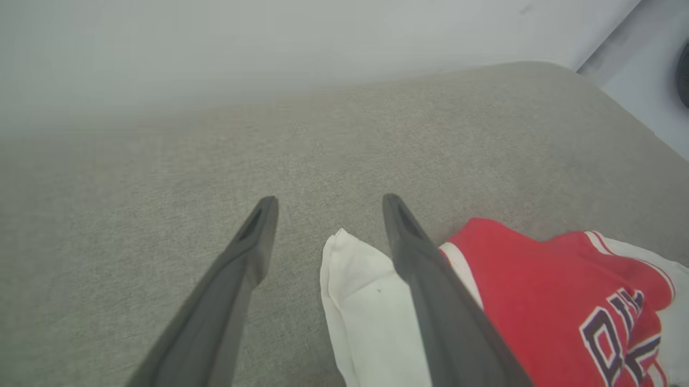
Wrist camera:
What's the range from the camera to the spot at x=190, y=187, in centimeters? 22.9 cm
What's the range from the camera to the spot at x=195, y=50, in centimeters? 38.3 cm
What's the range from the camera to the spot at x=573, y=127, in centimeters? 35.9 cm
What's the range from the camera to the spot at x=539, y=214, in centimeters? 25.6 cm
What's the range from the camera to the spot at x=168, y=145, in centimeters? 25.9 cm
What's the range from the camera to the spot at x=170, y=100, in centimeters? 42.4 cm
